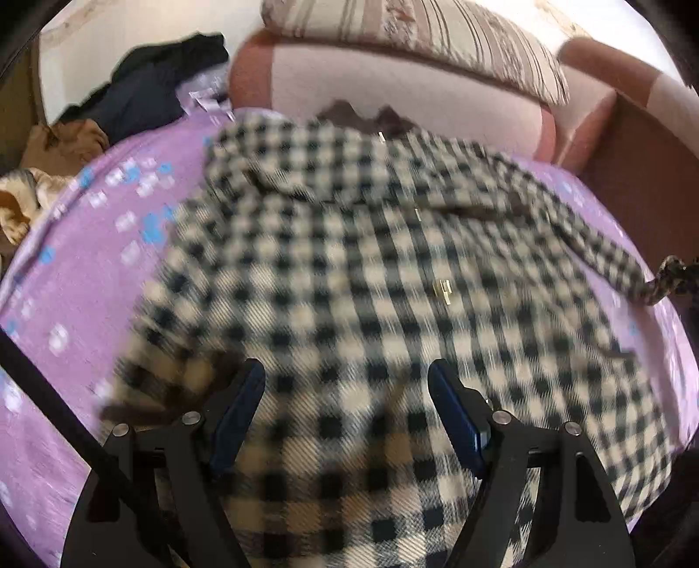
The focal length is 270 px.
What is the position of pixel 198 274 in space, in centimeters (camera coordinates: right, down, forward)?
(-10.4, -1.3, 16.8)

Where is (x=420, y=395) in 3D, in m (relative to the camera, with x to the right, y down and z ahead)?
(0.042, 0.059, 0.142)

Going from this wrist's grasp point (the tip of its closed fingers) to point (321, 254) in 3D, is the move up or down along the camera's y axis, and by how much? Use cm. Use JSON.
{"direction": "up", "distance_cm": 6.4}

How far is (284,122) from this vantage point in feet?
0.815

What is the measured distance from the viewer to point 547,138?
48.2 cm

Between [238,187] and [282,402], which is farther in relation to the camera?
[238,187]

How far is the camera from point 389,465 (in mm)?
116

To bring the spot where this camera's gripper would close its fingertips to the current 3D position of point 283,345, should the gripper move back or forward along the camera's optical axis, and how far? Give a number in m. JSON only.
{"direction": "forward", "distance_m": 0.021}

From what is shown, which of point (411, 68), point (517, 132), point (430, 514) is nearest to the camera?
point (430, 514)

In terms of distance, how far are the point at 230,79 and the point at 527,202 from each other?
58.1 cm

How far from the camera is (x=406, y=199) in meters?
0.229

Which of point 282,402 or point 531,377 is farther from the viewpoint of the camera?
point 531,377

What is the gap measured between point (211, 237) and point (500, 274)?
0.239m

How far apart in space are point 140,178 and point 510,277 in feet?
1.432

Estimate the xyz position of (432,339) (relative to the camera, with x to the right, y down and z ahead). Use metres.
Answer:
(0.055, 0.030, 0.166)

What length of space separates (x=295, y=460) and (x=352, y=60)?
0.582m

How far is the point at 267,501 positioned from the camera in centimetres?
9.7

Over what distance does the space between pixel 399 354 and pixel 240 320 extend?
10.0cm

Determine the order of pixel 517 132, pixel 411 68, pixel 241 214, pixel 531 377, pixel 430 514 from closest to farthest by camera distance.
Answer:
pixel 430 514, pixel 531 377, pixel 241 214, pixel 411 68, pixel 517 132

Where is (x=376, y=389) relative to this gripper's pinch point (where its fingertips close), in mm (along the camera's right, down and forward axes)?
(16, 19, 12)

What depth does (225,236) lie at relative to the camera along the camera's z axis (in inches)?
7.83

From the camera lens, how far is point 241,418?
8.1 centimetres

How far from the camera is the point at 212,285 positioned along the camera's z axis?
168mm

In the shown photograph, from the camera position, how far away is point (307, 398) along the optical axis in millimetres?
135

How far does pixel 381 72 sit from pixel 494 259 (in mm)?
435

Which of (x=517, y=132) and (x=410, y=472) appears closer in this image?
(x=410, y=472)

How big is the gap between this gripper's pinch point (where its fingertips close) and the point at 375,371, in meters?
0.027
